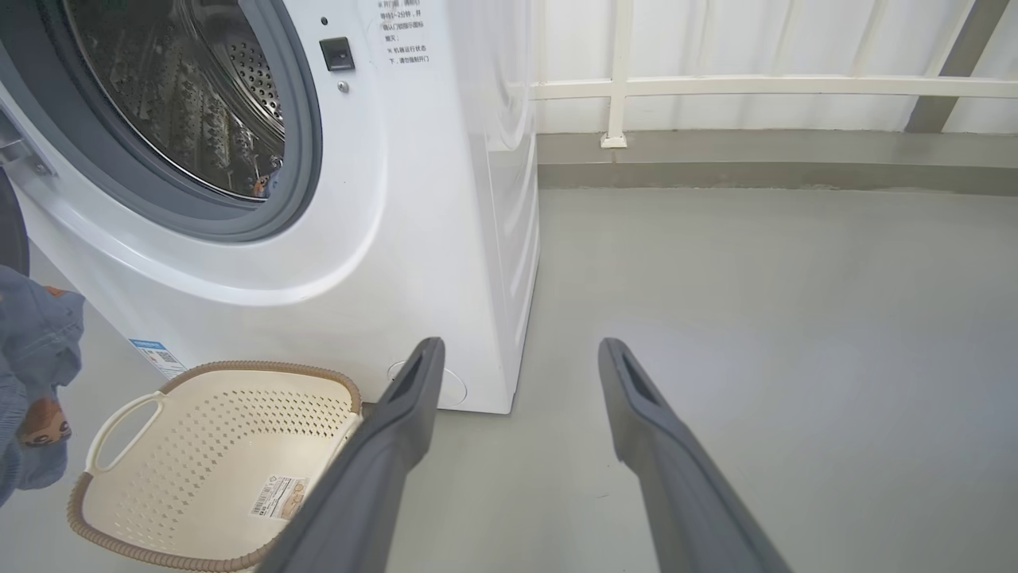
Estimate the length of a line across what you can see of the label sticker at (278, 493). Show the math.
True span: about 5.3 cm
Opposite edges: (276, 518), (281, 475)
Span in pixels = sqrt((281 - 276)^2 + (518 - 475)^2) = 43 px
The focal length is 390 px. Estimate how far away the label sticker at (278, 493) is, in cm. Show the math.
Depth = focal length * true span / span in pixels = 390 * 5.3 / 43 = 48.1 cm
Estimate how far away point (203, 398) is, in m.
0.521
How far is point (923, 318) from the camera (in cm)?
63.0
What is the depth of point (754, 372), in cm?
58.8
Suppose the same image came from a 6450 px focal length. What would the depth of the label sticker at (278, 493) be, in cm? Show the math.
Depth = focal length * true span / span in pixels = 6450 * 5.3 / 43 = 795.0 cm
